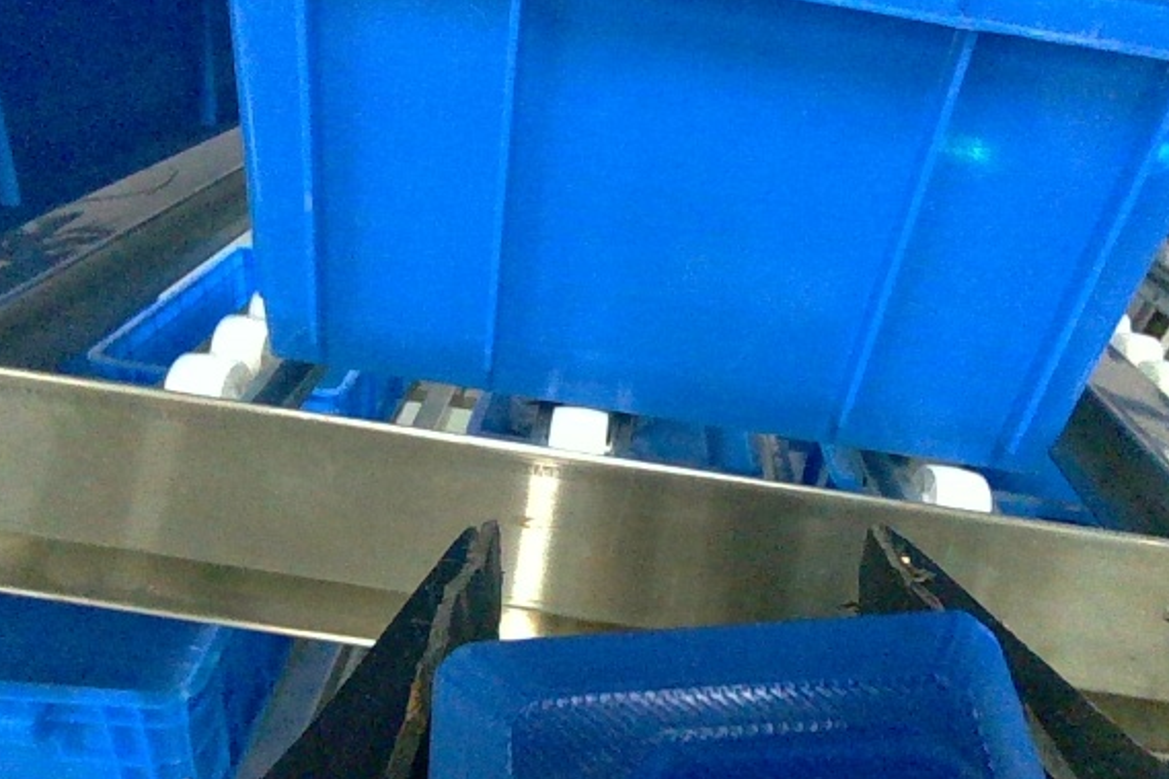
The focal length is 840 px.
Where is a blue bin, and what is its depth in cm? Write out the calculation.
Position in the image: (685, 173)
Opposite edges: (243, 104), (1157, 246)
Span in pixels = √((1157 − 243)² + (246 − 104)²) = 925 px
Actual span ≈ 30.0 cm
Distance = focal length × actual span / span in pixels = 840 × 30.0 / 925 = 27.2 cm
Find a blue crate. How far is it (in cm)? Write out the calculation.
Position in the image: (831, 734)
Opposite edges: (432, 733), (1028, 733)
Span in pixels = 1028 − 432 = 596 px
Actual span ≈ 4.6 cm
Distance = focal length × actual span / span in pixels = 840 × 4.6 / 596 = 6.5 cm
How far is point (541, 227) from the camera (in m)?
0.275
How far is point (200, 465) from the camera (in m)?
0.279
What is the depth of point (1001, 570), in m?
0.260
